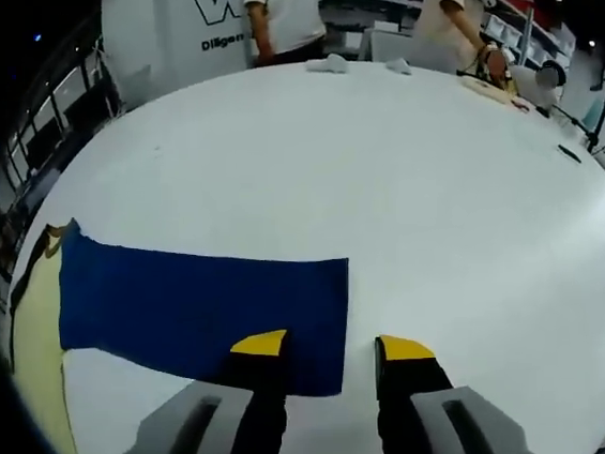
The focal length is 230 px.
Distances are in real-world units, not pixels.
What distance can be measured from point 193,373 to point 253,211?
13.5 centimetres

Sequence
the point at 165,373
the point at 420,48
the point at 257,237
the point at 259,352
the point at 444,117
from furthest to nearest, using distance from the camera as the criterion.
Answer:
the point at 420,48
the point at 444,117
the point at 257,237
the point at 165,373
the point at 259,352

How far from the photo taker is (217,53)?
5.618 feet

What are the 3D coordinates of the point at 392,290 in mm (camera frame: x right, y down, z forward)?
(57, 41, 133)

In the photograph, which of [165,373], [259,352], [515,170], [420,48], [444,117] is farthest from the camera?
[420,48]

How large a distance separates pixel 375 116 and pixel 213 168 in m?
0.24

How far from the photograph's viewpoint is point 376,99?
1.184ft

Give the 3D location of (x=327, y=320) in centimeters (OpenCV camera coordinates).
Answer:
(1.3, 5.4, 12.3)

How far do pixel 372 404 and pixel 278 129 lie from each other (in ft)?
1.03

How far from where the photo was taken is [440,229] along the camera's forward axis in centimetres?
15.9

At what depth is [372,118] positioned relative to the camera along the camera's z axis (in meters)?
0.30

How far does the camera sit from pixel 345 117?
0.996ft

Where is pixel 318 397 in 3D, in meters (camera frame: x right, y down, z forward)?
(0.006, 0.092, 0.097)

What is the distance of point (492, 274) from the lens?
126 mm

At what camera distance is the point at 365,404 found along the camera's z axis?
3.57 inches

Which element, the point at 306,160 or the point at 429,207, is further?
the point at 306,160

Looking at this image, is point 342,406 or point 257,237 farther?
point 257,237

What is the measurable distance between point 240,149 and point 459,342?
0.960 ft

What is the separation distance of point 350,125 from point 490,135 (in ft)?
0.89

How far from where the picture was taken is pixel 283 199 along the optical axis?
0.20 m

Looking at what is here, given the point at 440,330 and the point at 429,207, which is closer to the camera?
the point at 440,330

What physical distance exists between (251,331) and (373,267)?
0.09m

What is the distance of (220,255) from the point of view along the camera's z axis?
0.539 feet
